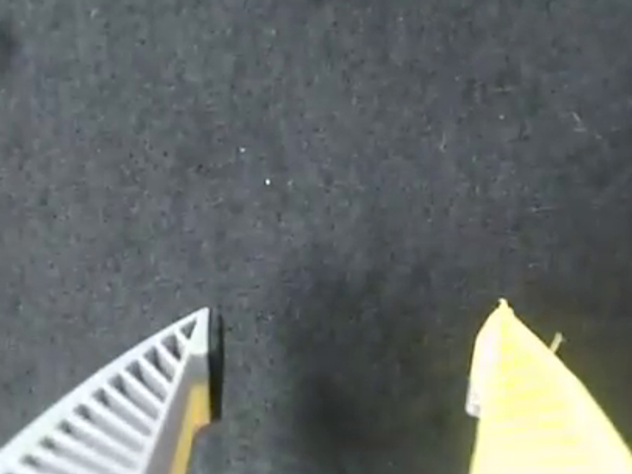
(1) From the camera, how far is the point at [215, 243]?
(A) 153 millimeters
(B) 101 millimeters
Solution: (A)
(2) Of the point at [567, 470] and the point at [34, 355], which has the smaller depth?
(A) the point at [567, 470]
(B) the point at [34, 355]
Solution: (A)
(3) From where this photo was taken, how far away is the point at [111, 69]?
(A) 265 millimeters
(B) 163 millimeters
(C) 100 millimeters
Solution: (B)
